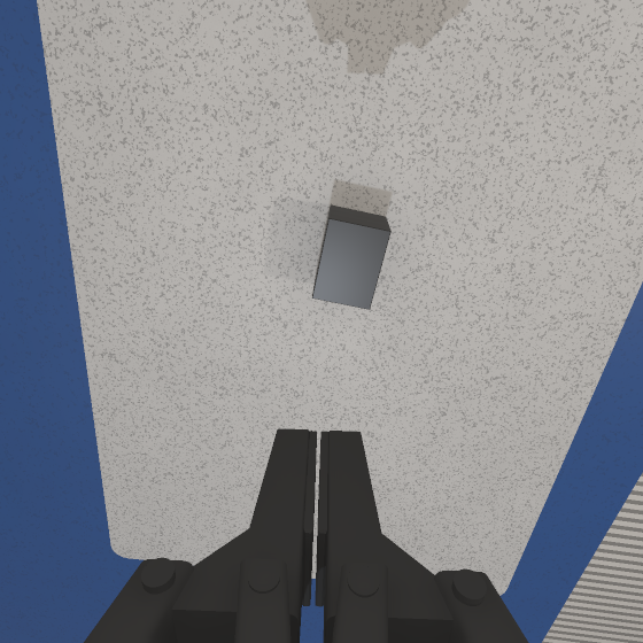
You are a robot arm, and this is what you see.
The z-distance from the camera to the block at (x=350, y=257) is 11 in.
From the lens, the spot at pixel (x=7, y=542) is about 18 in away.
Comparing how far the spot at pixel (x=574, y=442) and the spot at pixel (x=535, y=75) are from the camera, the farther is the spot at pixel (x=574, y=442).
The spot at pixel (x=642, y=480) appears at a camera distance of 51 in.
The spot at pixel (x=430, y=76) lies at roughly 10 in from the camera.
